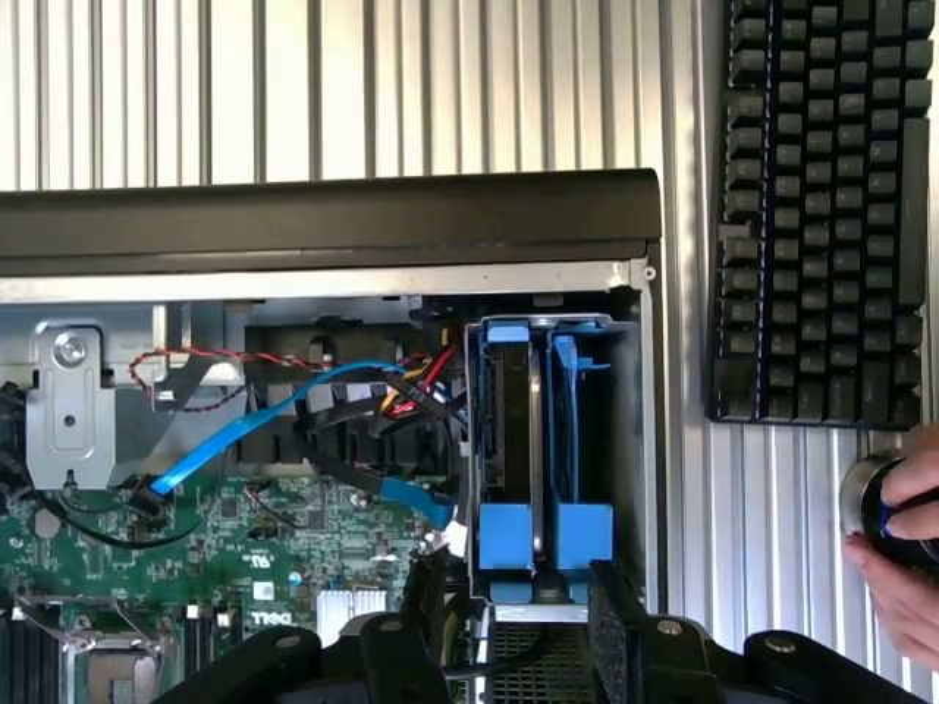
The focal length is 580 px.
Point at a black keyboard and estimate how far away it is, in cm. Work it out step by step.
Pixel: (819, 282)
Edges: (722, 208), (926, 215)
Span in the image = √((926 - 722)² + (215 - 208)²) = 204 px
Physical span ≈ 12.0 cm
Distance from the camera = focal length · physical span / span in the image = 580 · 12.0 / 204 = 34.1 cm
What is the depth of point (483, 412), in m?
0.243
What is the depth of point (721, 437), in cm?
38.2
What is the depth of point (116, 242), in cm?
23.1
